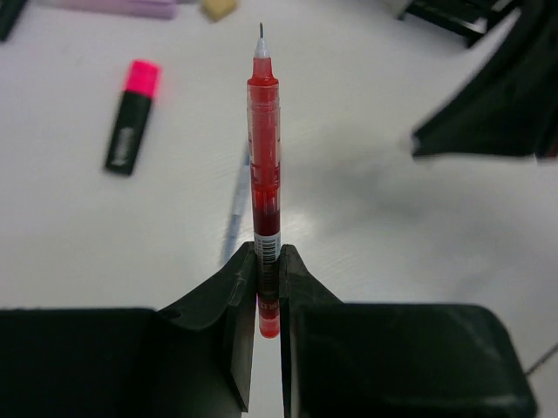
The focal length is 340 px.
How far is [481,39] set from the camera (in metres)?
0.42

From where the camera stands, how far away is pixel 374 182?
352 mm

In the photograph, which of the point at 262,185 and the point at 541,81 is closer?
the point at 262,185

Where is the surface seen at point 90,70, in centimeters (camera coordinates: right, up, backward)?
(-17.4, 12.9, -30.6)

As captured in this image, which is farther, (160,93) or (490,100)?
(160,93)

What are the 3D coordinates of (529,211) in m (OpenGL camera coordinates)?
(0.293, 0.002, -0.397)

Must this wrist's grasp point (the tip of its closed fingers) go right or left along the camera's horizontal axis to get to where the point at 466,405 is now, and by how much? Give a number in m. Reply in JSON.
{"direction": "right", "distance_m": 0.022}

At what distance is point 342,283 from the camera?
1.047 ft

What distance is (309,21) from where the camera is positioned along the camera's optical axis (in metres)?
0.38

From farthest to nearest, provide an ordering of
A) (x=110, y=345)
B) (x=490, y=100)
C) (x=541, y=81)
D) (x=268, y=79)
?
(x=490, y=100) > (x=541, y=81) > (x=268, y=79) > (x=110, y=345)

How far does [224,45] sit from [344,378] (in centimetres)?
37.1

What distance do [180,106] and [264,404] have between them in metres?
0.27

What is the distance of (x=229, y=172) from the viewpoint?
1.038 ft

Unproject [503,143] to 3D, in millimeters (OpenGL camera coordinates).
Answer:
(154, 49, -233)

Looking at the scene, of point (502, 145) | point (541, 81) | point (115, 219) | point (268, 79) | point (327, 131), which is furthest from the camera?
point (327, 131)

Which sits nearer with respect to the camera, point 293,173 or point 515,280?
point 293,173

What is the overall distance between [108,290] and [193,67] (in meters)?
0.22

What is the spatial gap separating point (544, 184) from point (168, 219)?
438mm

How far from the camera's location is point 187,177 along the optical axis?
1.004 feet

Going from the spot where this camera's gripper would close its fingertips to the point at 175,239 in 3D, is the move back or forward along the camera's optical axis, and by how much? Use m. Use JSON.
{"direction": "forward", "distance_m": 0.142}

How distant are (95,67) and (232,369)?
0.33 m

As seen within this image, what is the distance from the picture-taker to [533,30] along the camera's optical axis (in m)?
0.19

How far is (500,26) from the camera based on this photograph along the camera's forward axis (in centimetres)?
45.5

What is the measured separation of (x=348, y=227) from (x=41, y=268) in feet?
0.86

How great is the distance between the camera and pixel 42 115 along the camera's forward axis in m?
0.29

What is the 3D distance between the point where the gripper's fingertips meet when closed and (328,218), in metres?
0.19

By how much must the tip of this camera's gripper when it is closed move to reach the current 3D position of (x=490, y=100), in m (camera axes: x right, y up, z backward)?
(0.137, 0.087, -0.062)
